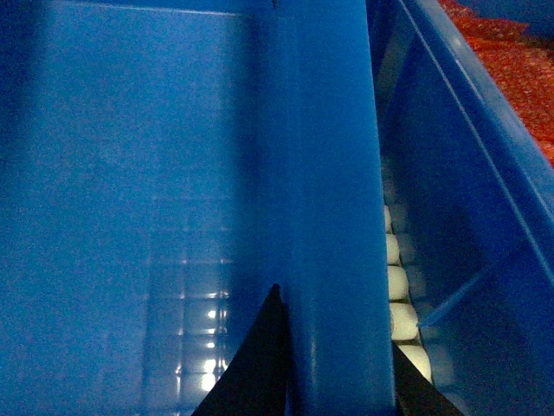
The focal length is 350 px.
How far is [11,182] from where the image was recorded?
0.22 m

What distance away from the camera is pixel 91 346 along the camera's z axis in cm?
19.5

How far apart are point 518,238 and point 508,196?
1.9 centimetres

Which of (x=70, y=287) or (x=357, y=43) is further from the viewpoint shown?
(x=70, y=287)

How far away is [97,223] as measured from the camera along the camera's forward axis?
0.22 metres

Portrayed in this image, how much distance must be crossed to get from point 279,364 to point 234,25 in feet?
0.93

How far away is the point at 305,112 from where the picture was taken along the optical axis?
71 mm

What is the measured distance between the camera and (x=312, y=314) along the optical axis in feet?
0.21

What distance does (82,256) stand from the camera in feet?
0.69

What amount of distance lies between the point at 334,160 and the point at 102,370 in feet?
0.63

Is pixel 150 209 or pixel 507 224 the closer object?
pixel 507 224

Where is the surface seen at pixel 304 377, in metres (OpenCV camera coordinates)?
(0.004, 0.030, 0.064)

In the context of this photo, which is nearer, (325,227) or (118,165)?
(325,227)

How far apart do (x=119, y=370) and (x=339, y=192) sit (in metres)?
0.19

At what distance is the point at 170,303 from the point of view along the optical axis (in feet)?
0.68

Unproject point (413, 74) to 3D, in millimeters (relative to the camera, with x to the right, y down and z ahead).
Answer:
(94, -102, 250)

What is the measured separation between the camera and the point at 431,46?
218 millimetres
